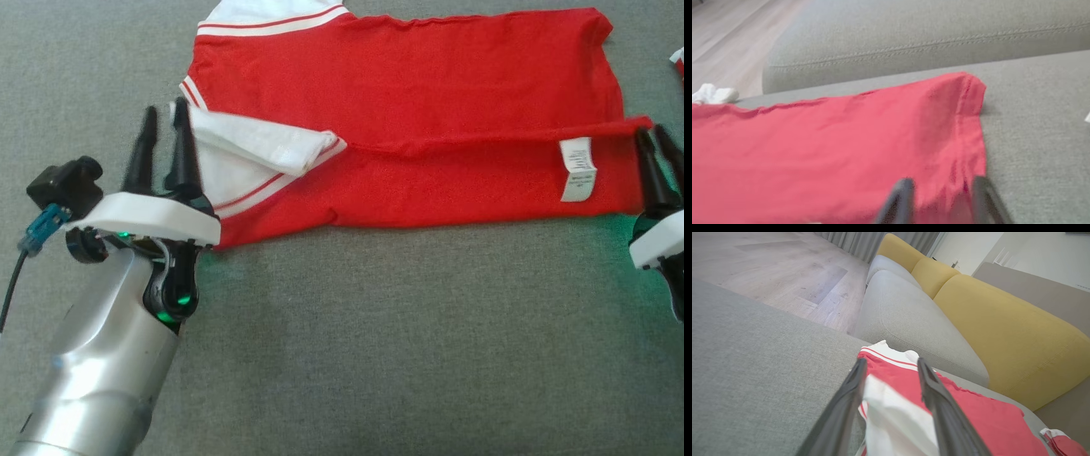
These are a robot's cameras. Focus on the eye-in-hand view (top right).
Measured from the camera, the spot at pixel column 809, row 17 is 23.2 inches away.
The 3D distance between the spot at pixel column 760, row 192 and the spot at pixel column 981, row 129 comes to 5.3 inches.
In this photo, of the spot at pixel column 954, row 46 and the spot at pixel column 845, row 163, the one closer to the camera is the spot at pixel column 845, row 163.
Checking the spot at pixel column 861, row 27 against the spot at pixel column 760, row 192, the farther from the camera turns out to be the spot at pixel column 861, row 27.
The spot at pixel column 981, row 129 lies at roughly 7.9 inches from the camera.
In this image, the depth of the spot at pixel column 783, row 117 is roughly 11.0 inches.
